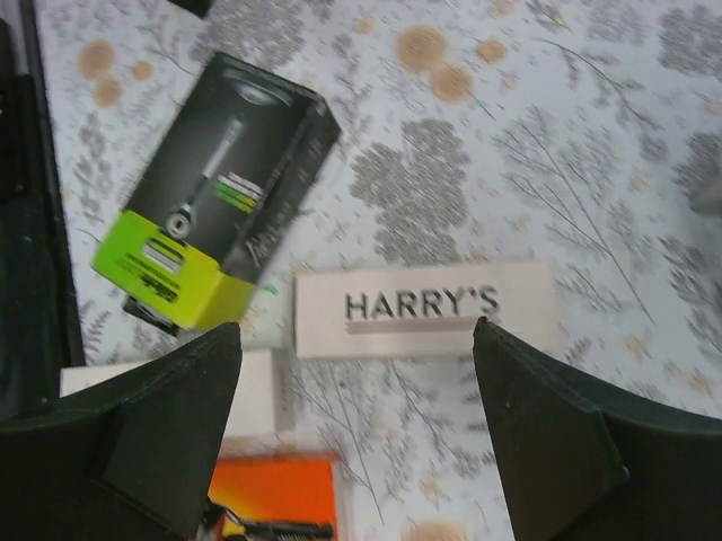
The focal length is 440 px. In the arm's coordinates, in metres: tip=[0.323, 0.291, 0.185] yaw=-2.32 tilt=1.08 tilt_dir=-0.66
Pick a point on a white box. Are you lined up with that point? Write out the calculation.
White box: pixel (385, 312)
Spot straight below the gripper: (397, 348)
Offset right in the image ≈ -0.007 m
Offset up in the image ≈ 0.022 m
Image right, in the arm's axes = (cos(yaw), sin(yaw)) = (cos(-2.32), sin(-2.32)) = (-0.681, -0.732)
Image up, in the arm's axes = (-sin(yaw), cos(yaw)) = (0.732, -0.681)
Move = offset right × image right + offset up × image up = -0.007 × (-0.681, -0.732) + 0.022 × (0.732, -0.681) = (0.021, -0.010) m
Target = tip + move = (0.323, 0.291) + (0.021, -0.010) = (0.344, 0.281) m
Distance to move = √(0.021² + (-0.010)²) = 0.023 m
Lined up (within 0.02 m)? 0.023 ≥ 0.02, so no
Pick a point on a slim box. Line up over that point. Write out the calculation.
Slim box: pixel (211, 207)
Spot straight below the gripper: (397, 348)
Offset right in the image ≈ -0.122 m
Offset up in the image ≈ 0.094 m
Image right, in the arm's axes = (cos(yaw), sin(yaw)) = (cos(-2.32), sin(-2.32)) = (-0.681, -0.732)
Image up, in the arm's axes = (-sin(yaw), cos(yaw)) = (0.732, -0.681)
Move = offset right × image right + offset up × image up = -0.122 × (-0.681, -0.732) + 0.094 × (0.732, -0.681) = (0.152, 0.025) m
Target = tip + move = (0.323, 0.291) + (0.152, 0.025) = (0.475, 0.316) m
Distance to move = √(0.152² + 0.025²) = 0.154 m
Already lined up (within 0.02 m)? 0.154 ≥ 0.02, so no
